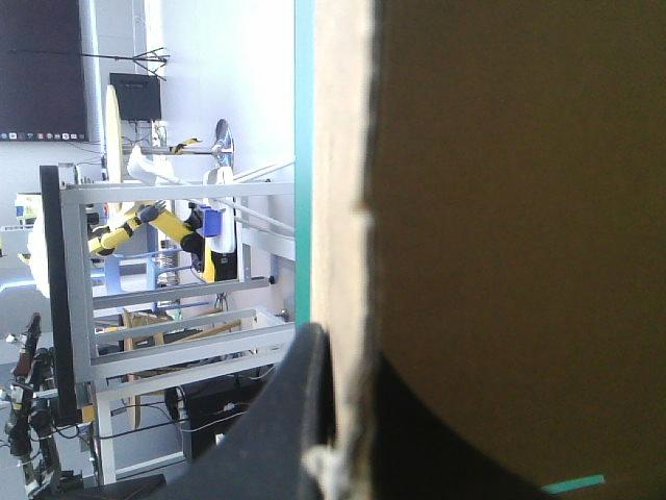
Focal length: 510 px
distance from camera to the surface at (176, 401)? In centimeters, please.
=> The camera is 225.3 cm from the surface at (176, 401).
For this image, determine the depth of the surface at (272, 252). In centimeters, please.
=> The depth is 279.0 cm.
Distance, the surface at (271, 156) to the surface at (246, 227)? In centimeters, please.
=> approx 47.5 cm
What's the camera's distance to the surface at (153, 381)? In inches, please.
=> About 77.8 in from the camera.
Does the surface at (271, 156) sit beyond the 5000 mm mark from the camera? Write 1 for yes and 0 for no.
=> 0
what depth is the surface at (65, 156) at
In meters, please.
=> Close to 4.921 m.
